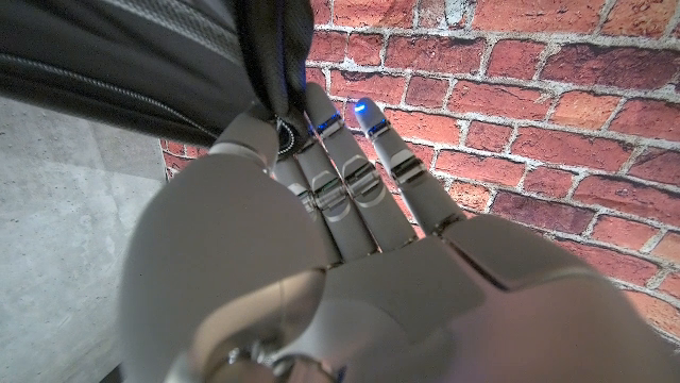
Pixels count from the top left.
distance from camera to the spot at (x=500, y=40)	44.7 cm
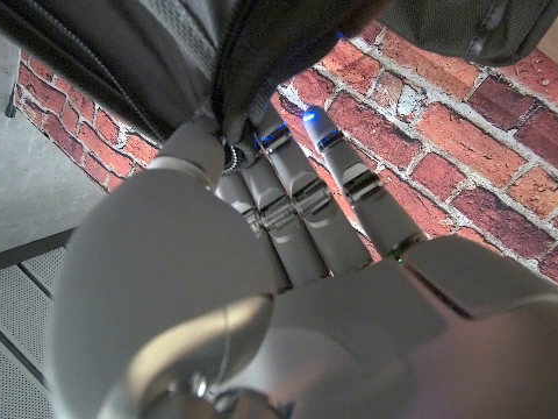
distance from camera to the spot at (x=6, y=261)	114.5 cm
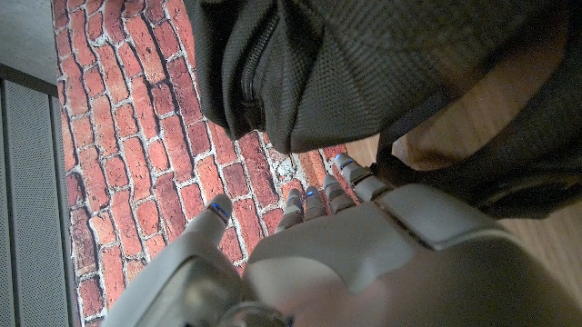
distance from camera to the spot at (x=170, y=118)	59.4 cm
